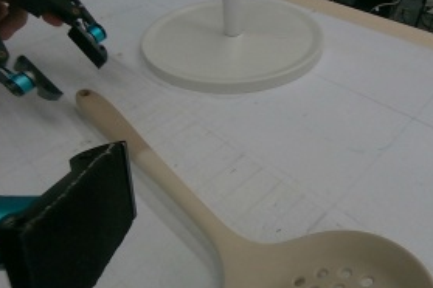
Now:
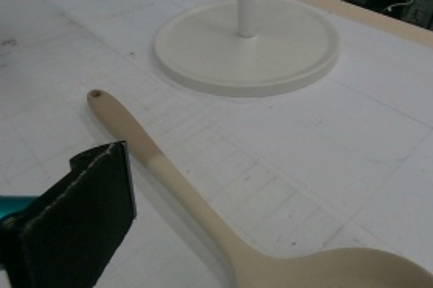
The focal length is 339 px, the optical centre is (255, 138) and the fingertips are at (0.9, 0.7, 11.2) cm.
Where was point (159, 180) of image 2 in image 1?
[147, 174]
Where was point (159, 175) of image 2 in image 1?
[147, 170]
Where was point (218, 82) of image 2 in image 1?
[204, 80]
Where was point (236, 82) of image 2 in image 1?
[222, 79]
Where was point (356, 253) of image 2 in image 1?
[338, 236]
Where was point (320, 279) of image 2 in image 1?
[304, 261]
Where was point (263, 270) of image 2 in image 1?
[248, 255]
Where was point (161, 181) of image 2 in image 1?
[149, 175]
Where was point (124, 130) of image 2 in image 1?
[113, 128]
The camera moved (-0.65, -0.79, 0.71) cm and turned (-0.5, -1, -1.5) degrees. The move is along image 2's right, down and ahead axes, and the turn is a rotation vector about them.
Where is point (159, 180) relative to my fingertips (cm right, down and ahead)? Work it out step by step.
Match in image 1: (147, 174)
Lens distortion: small
Without the rotation = (147, 174) rotated by (0.5, 1, 1.5) degrees = (153, 168)
Shift in y = 168 - 180 = -12 px
Pixels from centre = 168 - 138 = 30 px
Depth = (focal length × move down - pixels from centre × move ahead) / shift = (339 × (-0.79) - 30 × 0.71) / (-12) = (-267.81 - 21.3) / (-12) = -289.11 / (-12) = 24.1 cm
Right of the camera = (x - centre x) × depth / focal length = (159 - 255) × 24.1 / 339 = -6.8 cm
Down from the camera = (y - centre y) × depth / focal length = (180 - 138) × 24.1 / 339 = 3.0 cm
Offset = (right, down, depth) - fingertips = (-6.8, 3.0, 24.1) - (0.9, 0.7, 11.2) = (-7.7, 2.3, 12.9) cm
Between the fingers? no
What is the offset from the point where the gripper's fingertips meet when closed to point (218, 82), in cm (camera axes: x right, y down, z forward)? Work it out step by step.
Match in image 1: (204, 80)
Lens distortion: small
Without the rotation = (204, 80) rotated by (0.5, 1, 1.5) degrees = (212, 76)
Shift in x = 212 - 218 = -6 px, too small to triangulate
Depth by eye ≈ 31.5 cm
Right of the camera = (x - centre x) × depth / focal length = (218 - 255) × 31.5 / 339 = -3.4 cm
Down from the camera = (y - centre y) × depth / focal length = (82 - 138) × 31.5 / 339 = -5.2 cm
Offset = (right, down, depth) - fingertips = (-3.4, -5.2, 31.5) - (0.9, 0.7, 11.2) = (-4.3, -5.9, 20.3) cm
Between the fingers? no
